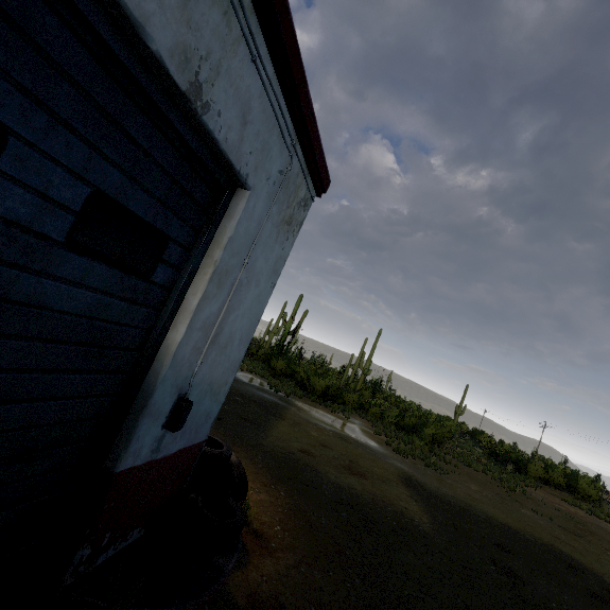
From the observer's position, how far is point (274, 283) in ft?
13.2

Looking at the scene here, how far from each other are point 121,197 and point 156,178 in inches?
10.7

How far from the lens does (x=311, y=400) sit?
827 inches

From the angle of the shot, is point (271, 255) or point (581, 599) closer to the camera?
point (271, 255)

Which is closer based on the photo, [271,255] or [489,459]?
[271,255]

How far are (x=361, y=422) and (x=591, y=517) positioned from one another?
14363 mm

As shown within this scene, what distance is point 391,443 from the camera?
16.3 m

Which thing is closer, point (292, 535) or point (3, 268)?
point (3, 268)

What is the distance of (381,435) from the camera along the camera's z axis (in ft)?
61.2

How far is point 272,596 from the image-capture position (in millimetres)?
3349

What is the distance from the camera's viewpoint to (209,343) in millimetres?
3083

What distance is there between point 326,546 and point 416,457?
1238cm

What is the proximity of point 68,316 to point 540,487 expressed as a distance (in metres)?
30.0

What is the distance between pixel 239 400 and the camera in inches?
482

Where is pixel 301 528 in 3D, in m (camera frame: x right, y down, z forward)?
(-0.03, 3.25, 4.97)

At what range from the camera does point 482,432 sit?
1835 inches

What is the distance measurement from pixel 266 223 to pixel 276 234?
308 millimetres

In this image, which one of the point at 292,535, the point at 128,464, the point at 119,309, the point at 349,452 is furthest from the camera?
the point at 349,452

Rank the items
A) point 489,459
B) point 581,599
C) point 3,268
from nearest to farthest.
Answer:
point 3,268 < point 581,599 < point 489,459

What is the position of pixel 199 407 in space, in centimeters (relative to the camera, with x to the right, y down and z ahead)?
(-104, 102, 342)

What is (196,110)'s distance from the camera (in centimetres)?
198

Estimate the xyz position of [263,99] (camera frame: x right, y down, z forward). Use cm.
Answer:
(-30, -153, 252)

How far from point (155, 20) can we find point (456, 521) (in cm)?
1081
